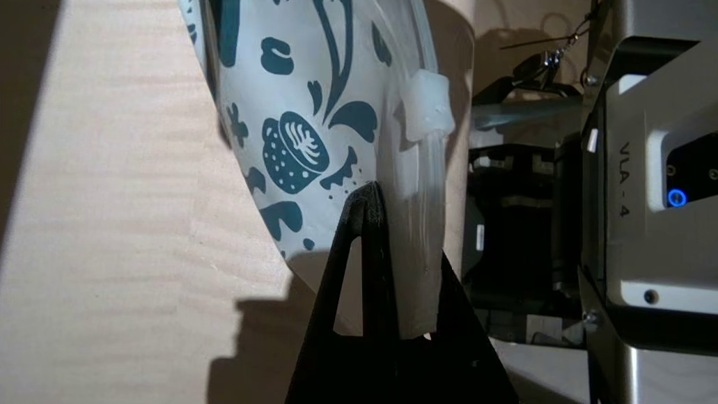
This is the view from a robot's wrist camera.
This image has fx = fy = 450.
From the look of it, the white slider at (427, 104) is 82 millimetres from the camera.
From where the picture was taken, the surface at (89, 249) is about 195 millimetres away.
Looking at the surface at (427, 298) and the surface at (139, 337), the one further back is the surface at (139, 337).
Of the two, the surface at (410, 171) and the surface at (186, 262), the one nearest the camera is the surface at (410, 171).
Between the surface at (139, 337) and the white slider at (427, 104), the distance is 170 millimetres.
Between the surface at (436, 323) and the surface at (582, 175), the one lying at greater depth is the surface at (582, 175).
